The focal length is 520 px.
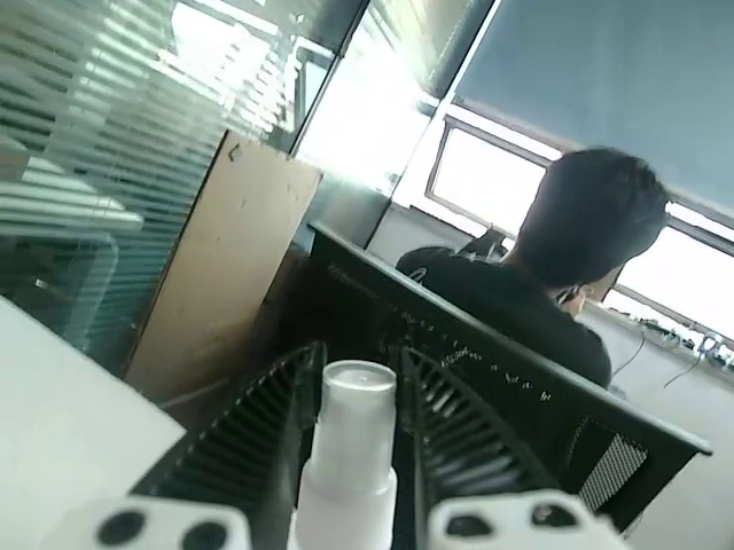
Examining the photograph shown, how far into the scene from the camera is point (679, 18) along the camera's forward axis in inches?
68.33

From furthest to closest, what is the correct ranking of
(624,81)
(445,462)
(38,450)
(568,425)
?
(624,81), (568,425), (38,450), (445,462)

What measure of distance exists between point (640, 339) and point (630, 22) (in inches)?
45.58

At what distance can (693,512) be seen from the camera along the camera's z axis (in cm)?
195.2

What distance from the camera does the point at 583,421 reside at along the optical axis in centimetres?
57.1

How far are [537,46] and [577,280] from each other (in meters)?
1.471

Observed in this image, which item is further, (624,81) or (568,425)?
(624,81)

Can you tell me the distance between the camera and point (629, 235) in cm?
69.7

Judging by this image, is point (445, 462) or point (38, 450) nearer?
point (445, 462)

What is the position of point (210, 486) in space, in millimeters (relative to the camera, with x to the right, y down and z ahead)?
(-27, 34, 84)

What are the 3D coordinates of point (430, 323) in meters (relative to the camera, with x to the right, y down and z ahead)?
(0.063, 0.057, 0.606)

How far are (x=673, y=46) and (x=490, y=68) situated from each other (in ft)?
2.021

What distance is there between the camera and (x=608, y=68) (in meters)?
1.833

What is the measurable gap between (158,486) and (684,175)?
6.776 feet

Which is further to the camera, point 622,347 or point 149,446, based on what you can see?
point 622,347

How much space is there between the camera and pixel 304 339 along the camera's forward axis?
0.680 m

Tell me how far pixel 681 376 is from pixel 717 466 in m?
0.354

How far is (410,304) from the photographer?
608 millimetres

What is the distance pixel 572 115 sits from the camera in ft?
6.225

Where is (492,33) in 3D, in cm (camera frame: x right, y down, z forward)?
(43.6, -91.5, 196.5)

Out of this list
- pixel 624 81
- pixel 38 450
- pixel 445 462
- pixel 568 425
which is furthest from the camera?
pixel 624 81

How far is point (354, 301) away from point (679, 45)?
172.3cm

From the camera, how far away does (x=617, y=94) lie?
1.835 meters
